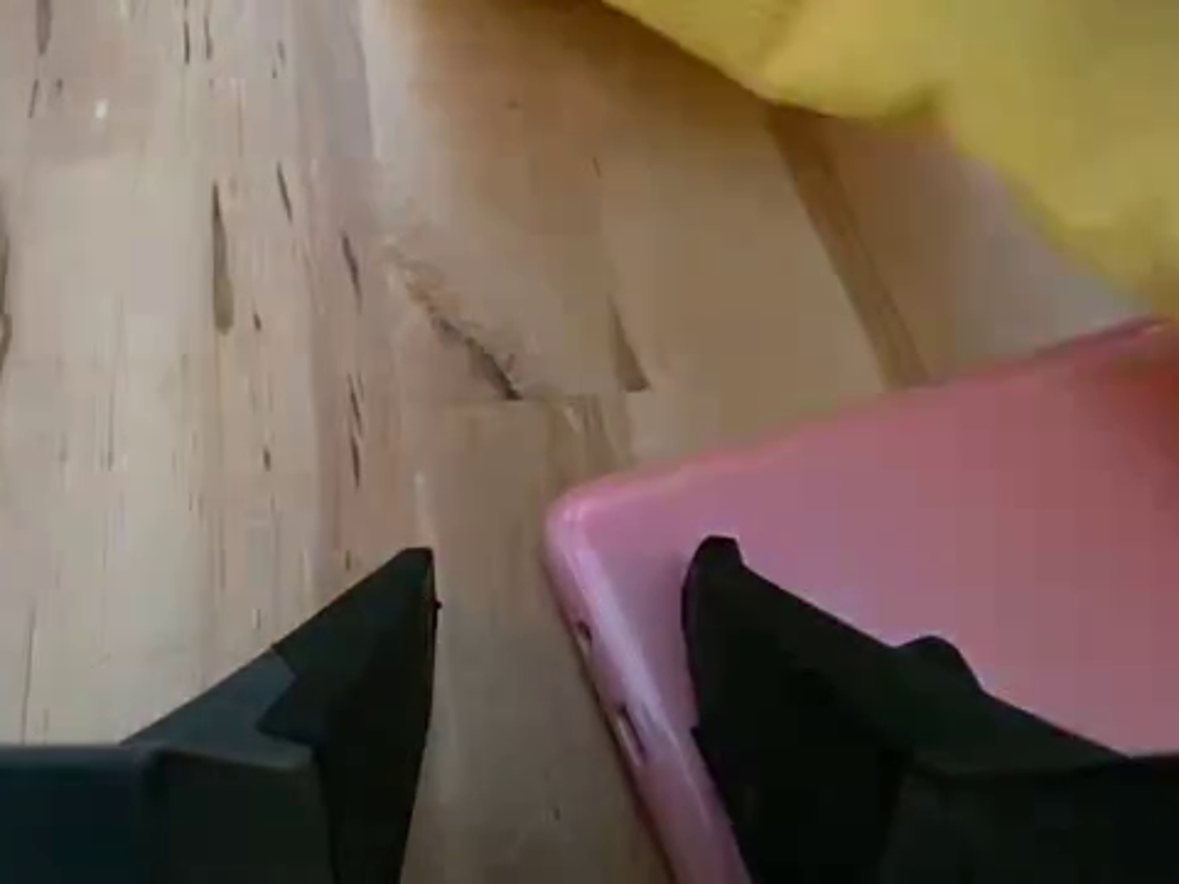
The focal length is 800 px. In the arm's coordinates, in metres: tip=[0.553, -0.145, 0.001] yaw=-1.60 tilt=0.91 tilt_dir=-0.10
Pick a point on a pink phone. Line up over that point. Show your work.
Pink phone: at (1020, 514)
Going straight down, the gripper lands at: (563, 588)
Error right in the picture ~ 0.062 m
Error up in the picture ~ 0.008 m
Picture right, in the arm's axes = (cos(yaw), sin(yaw)) = (cos(-1.60), sin(-1.60)) = (-0.029, -1.000)
Picture up, in the arm's axes = (-sin(yaw), cos(yaw)) = (1.000, -0.029)
Move = error right * picture right + error up * picture up = 0.062 * (-0.029, -1.000) + 0.008 * (1.000, -0.029) = (0.006, -0.062) m
Goal = tip + move = (0.553, -0.145) + (0.006, -0.062) = (0.559, -0.207) m
Distance to move = sqrt(0.006**2 + (-0.062)**2) = 0.062 m
Lined up before the move (within 0.02 m)? 0.062 >= 0.02, so no
